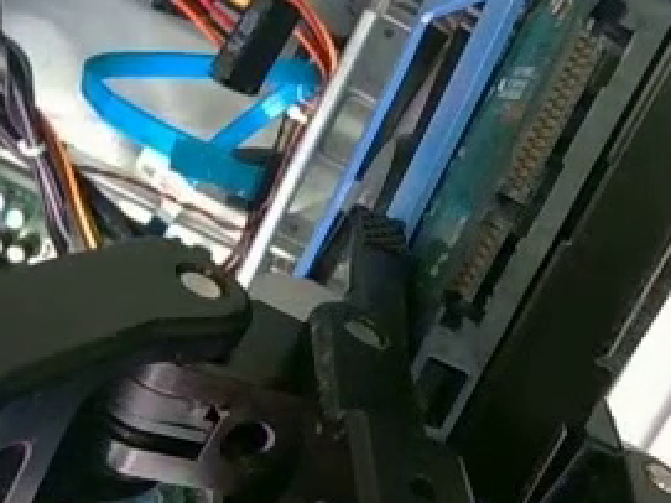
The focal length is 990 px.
Input: Give me the depth of the point at (399,417). (in centimetres)
Output: 10.1
Input: Between the point at (25,68) and the point at (60,395), which is further from where the shot was taken?
Output: point at (25,68)
Input: whats closer to the camera the point at (258,464) or the point at (278,13)
Output: point at (258,464)
Input: Let me check the distance from the point at (258,464) to the point at (610,120). (in centimetres)
Output: 5.8
Input: how far away is the point at (610,120) from the camera in this shot
(in centimetres)
Output: 11.8
